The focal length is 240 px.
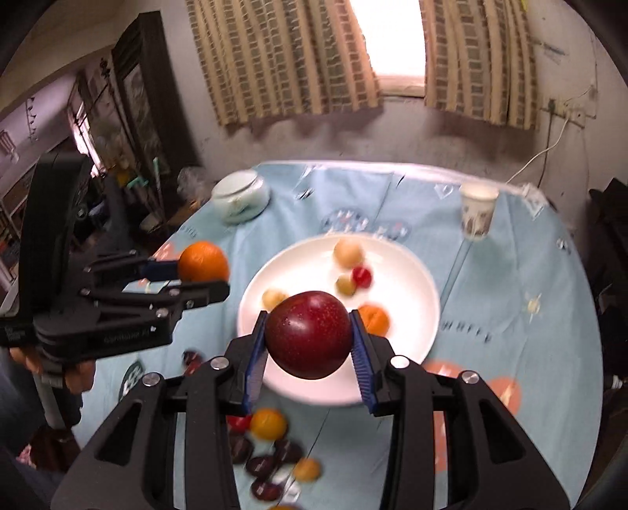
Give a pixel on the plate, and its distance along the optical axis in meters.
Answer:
(408, 274), 0.309 meters

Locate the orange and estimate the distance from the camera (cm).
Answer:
(203, 267), 16.2 cm

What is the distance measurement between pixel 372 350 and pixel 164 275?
17.4 cm

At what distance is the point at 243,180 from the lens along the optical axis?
0.49 meters

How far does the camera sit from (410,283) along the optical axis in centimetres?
30.2

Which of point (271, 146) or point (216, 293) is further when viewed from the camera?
point (271, 146)

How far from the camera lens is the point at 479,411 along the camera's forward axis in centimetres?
4.4

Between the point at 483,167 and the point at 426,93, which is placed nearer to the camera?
the point at 426,93

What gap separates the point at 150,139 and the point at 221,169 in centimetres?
60.2

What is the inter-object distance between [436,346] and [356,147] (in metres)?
1.00

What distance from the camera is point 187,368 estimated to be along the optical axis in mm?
255

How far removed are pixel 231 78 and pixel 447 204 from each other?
3.540ft

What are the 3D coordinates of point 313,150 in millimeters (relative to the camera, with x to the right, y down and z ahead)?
(14, -531, 1135)

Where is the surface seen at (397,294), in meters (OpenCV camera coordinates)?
(0.115, 0.051, 0.305)

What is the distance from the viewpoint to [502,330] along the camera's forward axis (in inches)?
8.86

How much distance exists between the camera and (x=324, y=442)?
0.643ft

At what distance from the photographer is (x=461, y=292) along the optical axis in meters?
0.29

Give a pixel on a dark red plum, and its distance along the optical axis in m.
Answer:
[308,339], 0.089 m

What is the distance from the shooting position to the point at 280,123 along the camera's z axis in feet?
3.58

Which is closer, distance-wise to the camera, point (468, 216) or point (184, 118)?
point (468, 216)
